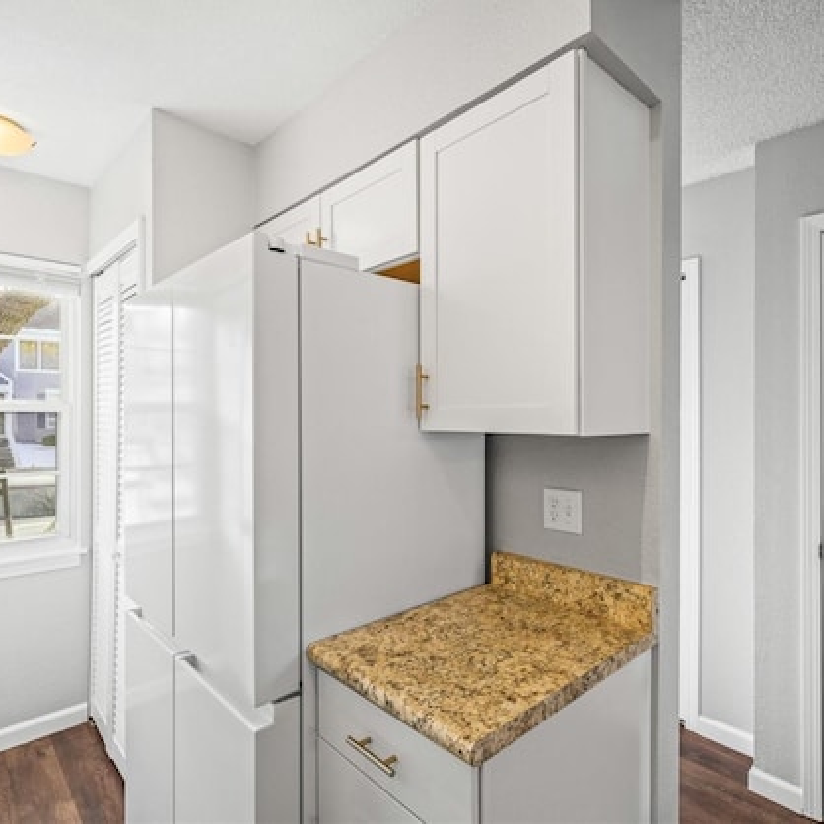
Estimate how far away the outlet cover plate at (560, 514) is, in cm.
155.4
